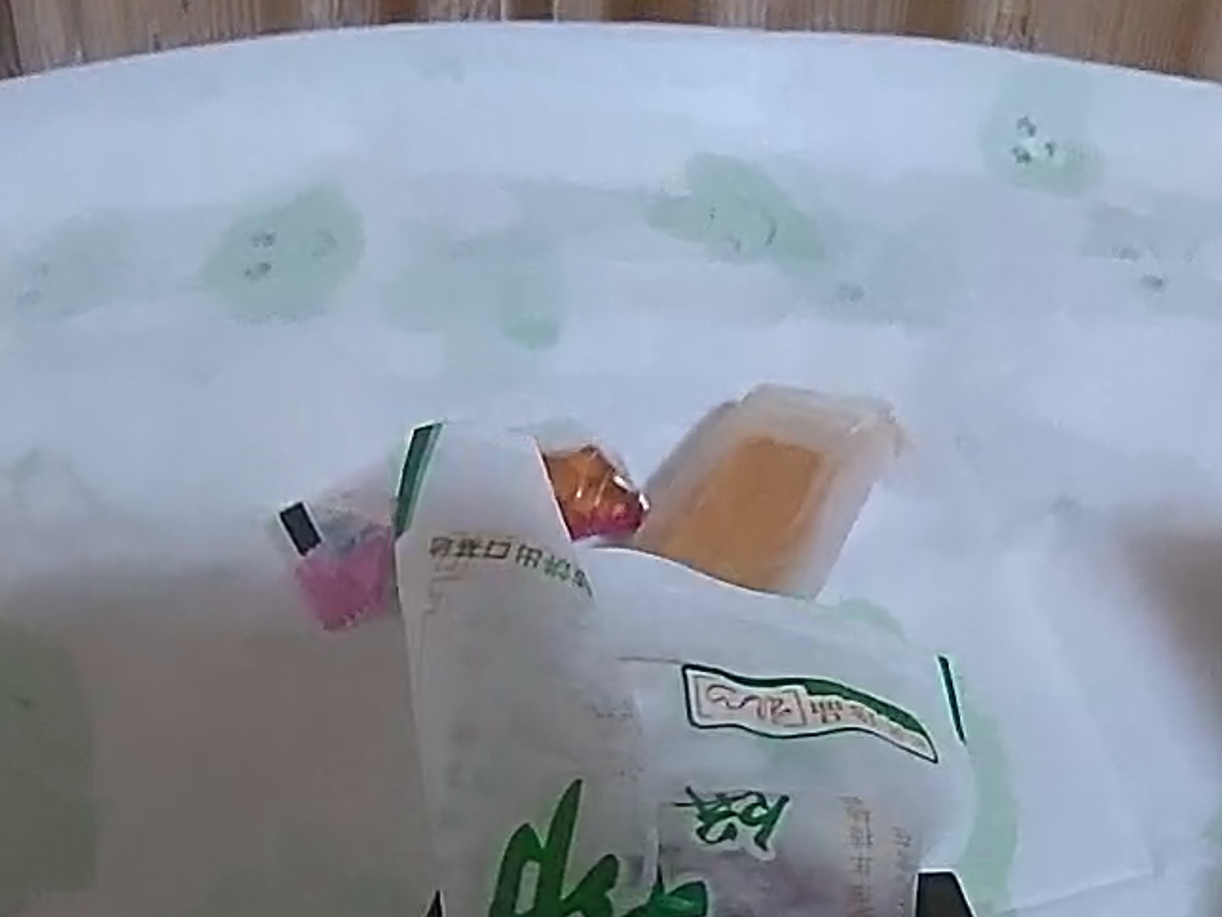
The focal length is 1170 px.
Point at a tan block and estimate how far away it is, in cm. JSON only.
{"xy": [769, 494], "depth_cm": 21.4}
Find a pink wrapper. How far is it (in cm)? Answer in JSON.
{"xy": [348, 581], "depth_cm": 20.4}
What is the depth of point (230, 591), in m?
0.206
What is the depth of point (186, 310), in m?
0.269
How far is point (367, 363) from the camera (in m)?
0.256
